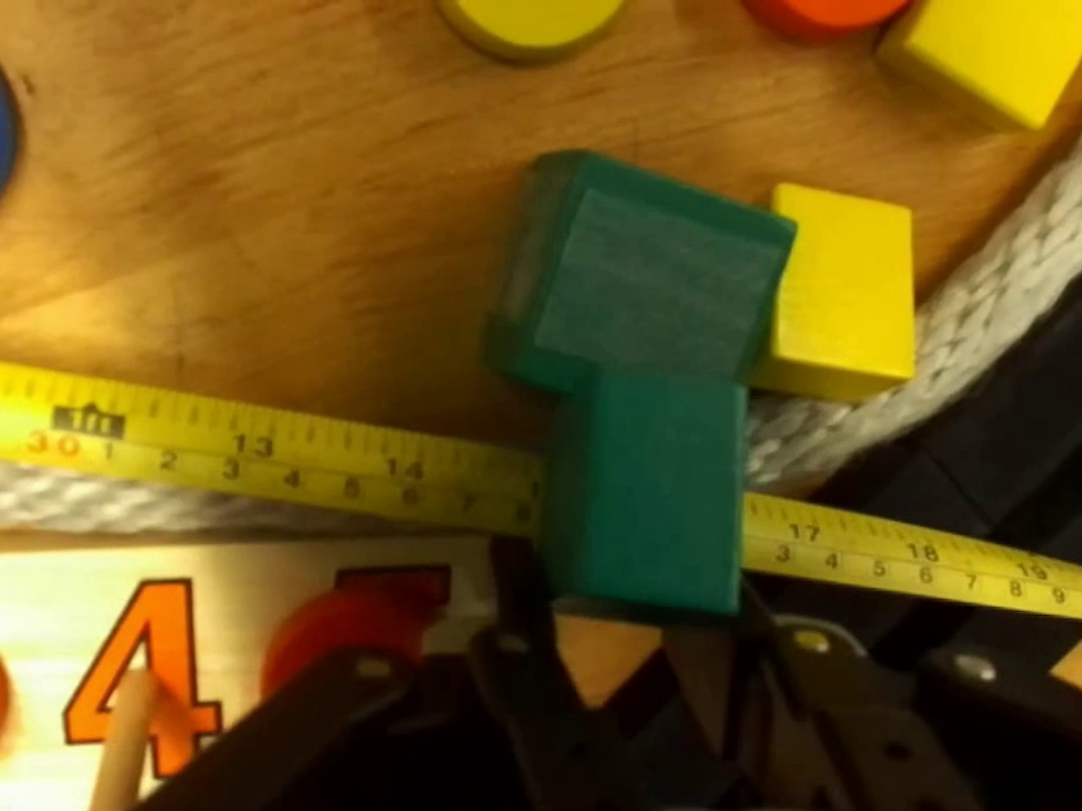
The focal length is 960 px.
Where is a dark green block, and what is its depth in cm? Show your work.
Location: (641, 538)
Opposite edges: (636, 603), (656, 374)
Size in the image = √((656 - 636)² + (603 - 374)²) = 230 px
Real size ≈ 3.3 cm
Distance = focal length · real size / size in the image = 960 · 3.3 / 230 = 13.8 cm
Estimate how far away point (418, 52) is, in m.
0.16
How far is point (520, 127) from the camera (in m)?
0.17
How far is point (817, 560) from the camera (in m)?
0.17
